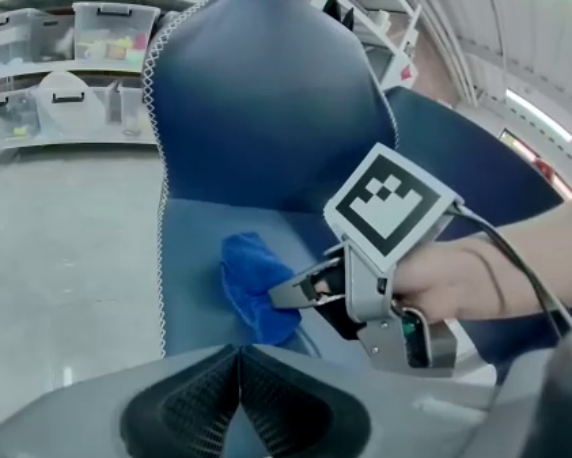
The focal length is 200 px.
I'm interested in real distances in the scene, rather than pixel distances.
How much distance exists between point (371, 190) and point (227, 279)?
6.83 inches

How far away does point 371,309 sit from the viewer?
13.3cm

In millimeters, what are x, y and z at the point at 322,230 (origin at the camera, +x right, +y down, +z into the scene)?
(84, 3, 475)

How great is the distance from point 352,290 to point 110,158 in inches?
58.80

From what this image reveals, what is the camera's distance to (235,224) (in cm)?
36.2

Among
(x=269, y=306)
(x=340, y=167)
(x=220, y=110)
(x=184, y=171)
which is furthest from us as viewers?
(x=340, y=167)

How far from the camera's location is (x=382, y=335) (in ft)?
0.47

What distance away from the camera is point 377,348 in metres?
0.15

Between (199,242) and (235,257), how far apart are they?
0.11m

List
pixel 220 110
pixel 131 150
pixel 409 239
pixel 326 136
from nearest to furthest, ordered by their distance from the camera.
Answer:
pixel 409 239
pixel 220 110
pixel 326 136
pixel 131 150

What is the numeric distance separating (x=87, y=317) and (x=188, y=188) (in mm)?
571

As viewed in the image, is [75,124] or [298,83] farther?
[75,124]

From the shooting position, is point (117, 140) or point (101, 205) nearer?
point (101, 205)

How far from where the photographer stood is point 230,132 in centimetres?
29.2

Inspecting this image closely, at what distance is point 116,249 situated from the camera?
0.62 meters

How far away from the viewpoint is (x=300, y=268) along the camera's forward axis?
0.36 meters

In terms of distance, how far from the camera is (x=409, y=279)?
5.15 inches

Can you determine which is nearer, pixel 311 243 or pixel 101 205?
pixel 311 243

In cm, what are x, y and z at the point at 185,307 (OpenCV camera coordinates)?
(-12.1, 9.7, 21.8)

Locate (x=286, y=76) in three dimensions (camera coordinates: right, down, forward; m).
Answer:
(0.010, -0.236, 0.286)

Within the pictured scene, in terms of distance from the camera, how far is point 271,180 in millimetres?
392

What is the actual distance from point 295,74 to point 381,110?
19.5 cm

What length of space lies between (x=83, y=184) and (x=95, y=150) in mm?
416
